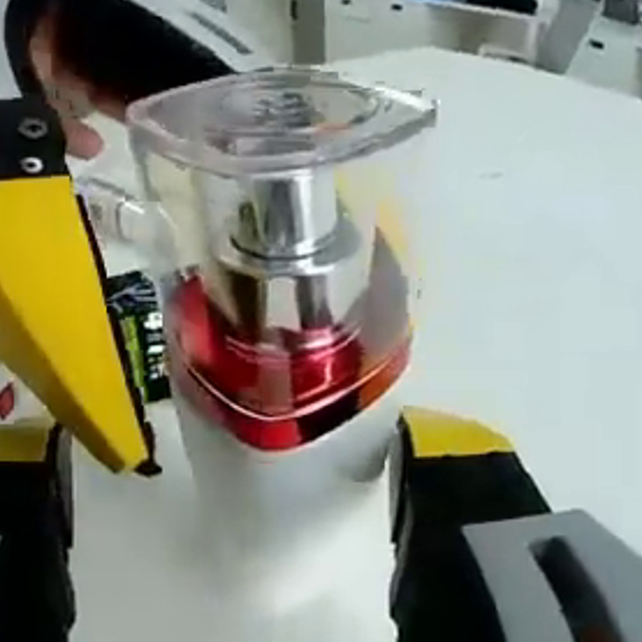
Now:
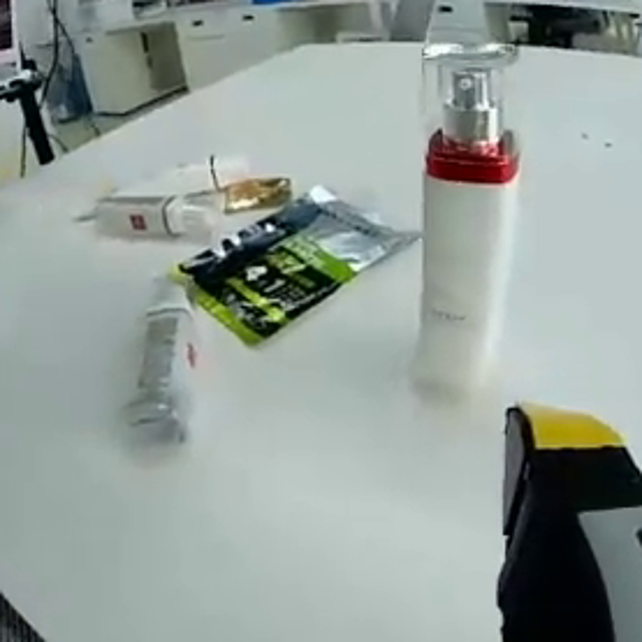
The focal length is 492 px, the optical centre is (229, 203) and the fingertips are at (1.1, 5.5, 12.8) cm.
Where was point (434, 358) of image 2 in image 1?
[243, 526]
